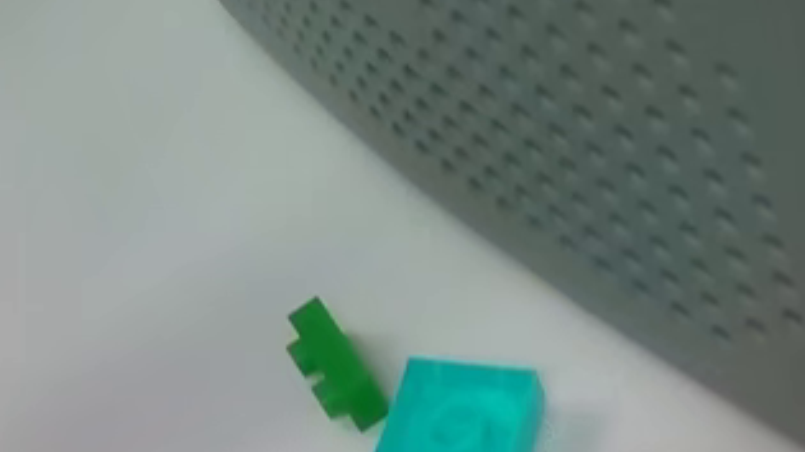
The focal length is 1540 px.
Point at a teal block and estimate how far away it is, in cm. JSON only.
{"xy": [463, 422], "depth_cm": 34.9}
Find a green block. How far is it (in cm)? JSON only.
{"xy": [328, 358], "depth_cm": 37.3}
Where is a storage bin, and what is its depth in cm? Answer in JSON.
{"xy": [696, 14], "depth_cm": 23.6}
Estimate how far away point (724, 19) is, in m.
0.23
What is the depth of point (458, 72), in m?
0.33
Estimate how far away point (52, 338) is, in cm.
43.3
